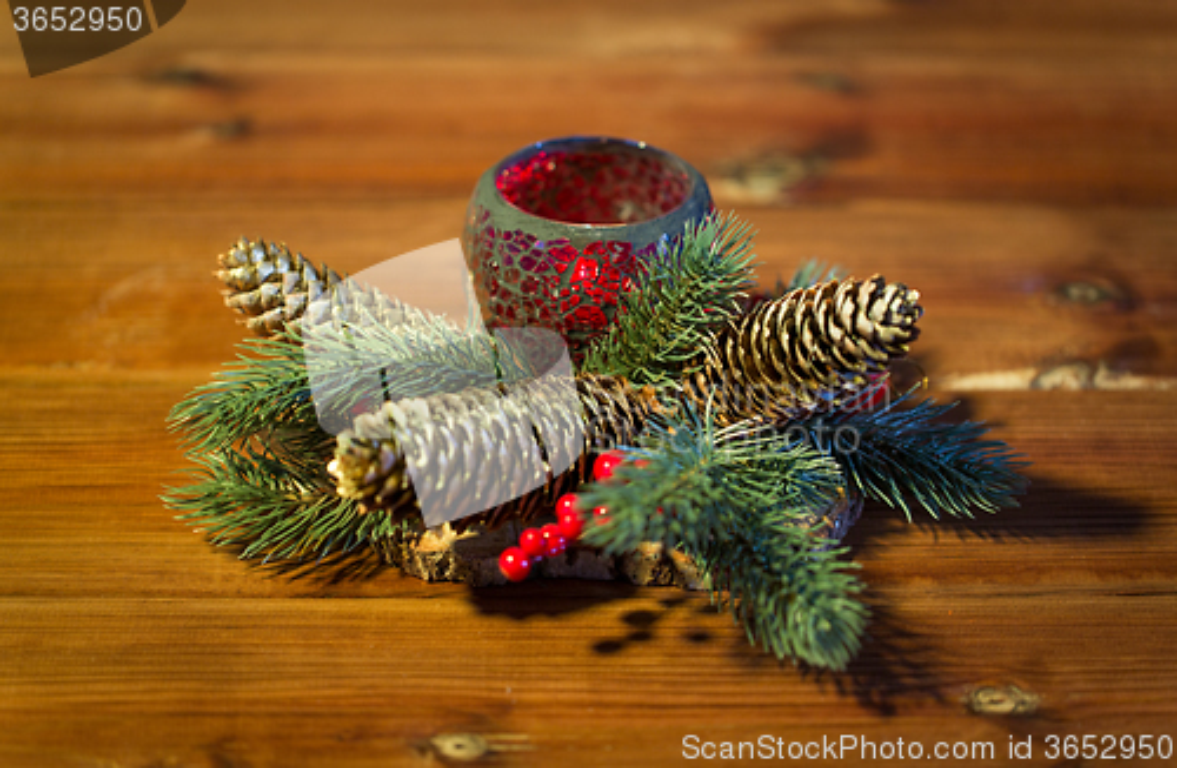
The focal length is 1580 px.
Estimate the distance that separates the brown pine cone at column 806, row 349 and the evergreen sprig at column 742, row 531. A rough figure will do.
6 cm.
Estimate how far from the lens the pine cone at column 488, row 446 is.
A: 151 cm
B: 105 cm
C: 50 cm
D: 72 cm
C
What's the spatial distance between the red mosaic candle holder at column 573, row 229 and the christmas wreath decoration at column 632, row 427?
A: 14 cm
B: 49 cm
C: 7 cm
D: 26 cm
C
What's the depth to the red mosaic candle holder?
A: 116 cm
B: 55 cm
B
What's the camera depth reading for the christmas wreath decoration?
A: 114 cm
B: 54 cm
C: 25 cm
B
